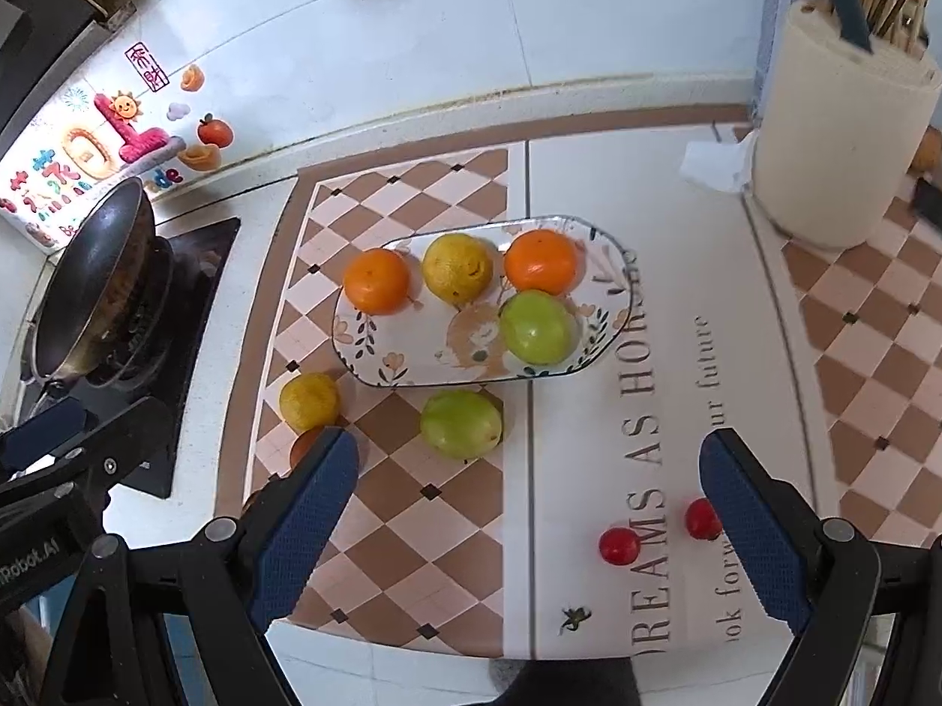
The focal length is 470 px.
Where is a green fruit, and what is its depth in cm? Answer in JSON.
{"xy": [461, 423], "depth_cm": 33.0}
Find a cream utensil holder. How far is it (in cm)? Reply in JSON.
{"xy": [842, 149], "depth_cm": 29.7}
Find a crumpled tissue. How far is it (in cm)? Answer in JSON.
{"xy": [715, 164], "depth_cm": 45.5}
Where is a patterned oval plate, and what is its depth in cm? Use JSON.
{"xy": [373, 355], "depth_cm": 41.6}
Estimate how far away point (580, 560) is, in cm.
31.0
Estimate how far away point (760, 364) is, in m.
0.357
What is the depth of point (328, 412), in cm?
37.3
